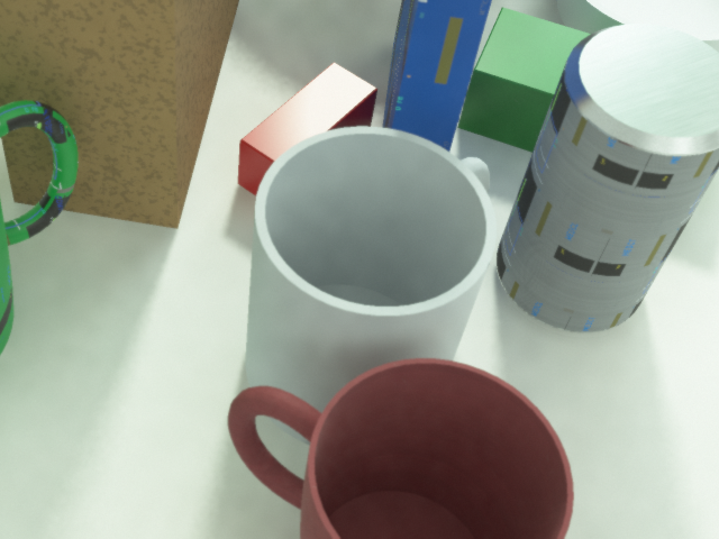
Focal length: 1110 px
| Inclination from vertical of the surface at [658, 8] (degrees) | 90 |
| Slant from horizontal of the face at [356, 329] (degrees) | 90 |
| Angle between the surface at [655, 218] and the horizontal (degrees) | 90 |
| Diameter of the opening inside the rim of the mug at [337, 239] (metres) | 0.077 |
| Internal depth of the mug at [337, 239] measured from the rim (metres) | 0.096 |
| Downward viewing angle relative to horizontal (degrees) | 53 |
